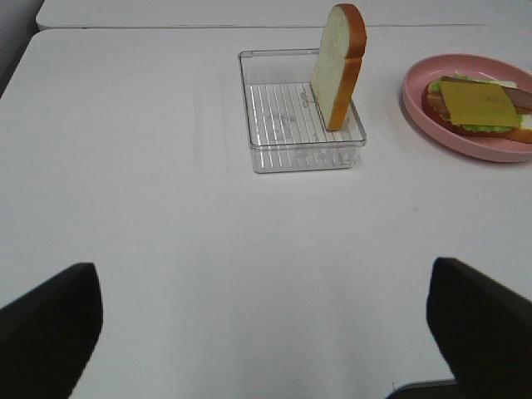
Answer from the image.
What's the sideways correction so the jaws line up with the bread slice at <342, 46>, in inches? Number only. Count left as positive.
-3.7
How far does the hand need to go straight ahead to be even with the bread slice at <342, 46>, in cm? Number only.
38.5
